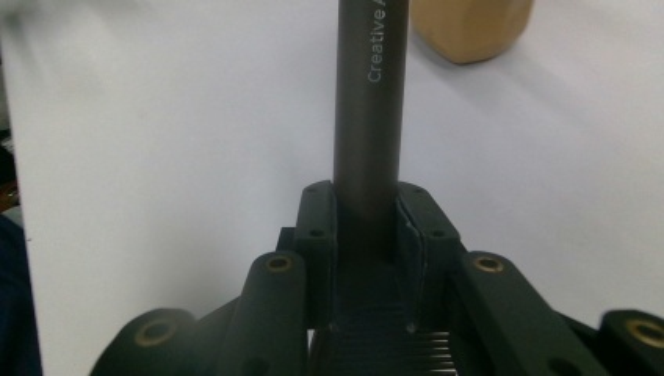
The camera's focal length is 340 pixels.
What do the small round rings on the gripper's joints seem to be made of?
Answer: They seem to be made of brass-coloured metal.
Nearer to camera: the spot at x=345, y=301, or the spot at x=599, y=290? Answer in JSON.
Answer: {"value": "spot at x=345, y=301"}
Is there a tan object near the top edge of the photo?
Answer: Yes, there is.
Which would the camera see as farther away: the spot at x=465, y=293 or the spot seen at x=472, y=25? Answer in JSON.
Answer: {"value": "spot seen at x=472, y=25"}
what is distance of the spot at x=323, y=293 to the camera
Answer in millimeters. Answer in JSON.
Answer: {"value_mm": 73}
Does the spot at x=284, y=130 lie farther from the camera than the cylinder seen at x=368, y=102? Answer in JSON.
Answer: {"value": true}
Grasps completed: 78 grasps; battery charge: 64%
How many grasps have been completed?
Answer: 78 grasps have been completed.
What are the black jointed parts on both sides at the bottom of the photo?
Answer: They are the fingers of a gripper.
